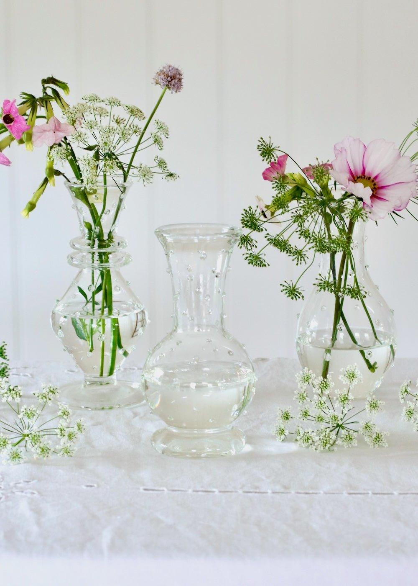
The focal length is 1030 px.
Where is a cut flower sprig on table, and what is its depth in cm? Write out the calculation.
Position in the image: (331, 414)
Edge pixels: (279, 410), (374, 416)
Size in pixels = sqrt((374 - 279)^2 + (416 - 410)^2) = 95 px
Real size: about 6.1 cm
Distance = focal length * real size / size in pixels = 1030 * 6.1 / 95 = 66.1 cm
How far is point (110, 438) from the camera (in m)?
0.665
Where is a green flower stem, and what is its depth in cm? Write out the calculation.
Position in the image: (337, 294)
Edge pixels: (325, 378), (350, 219)
Size in pixels = sqrt((350 - 325)^2 + (378 - 219)^2) = 161 px
Real size: about 11.2 cm
Distance = focal length * real size / size in pixels = 1030 * 11.2 / 161 = 71.7 cm
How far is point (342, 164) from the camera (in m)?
0.645
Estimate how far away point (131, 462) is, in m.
0.624
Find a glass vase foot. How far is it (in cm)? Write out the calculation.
Position in the image: (198, 442)
Edge pixels: (151, 442), (245, 442)
Size in pixels = 245 - 151 = 94 px
Real size: about 5.9 cm
Distance = focal length * real size / size in pixels = 1030 * 5.9 / 94 = 64.6 cm
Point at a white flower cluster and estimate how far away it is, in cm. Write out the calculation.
Position in the image: (110, 140)
Edge pixels: (67, 121), (177, 176)
Size in pixels = sqrt((177 - 67)^2 + (176 - 121)^2) = 123 px
Real size: about 8.4 cm
Distance = focal length * real size / size in pixels = 1030 * 8.4 / 123 = 70.3 cm
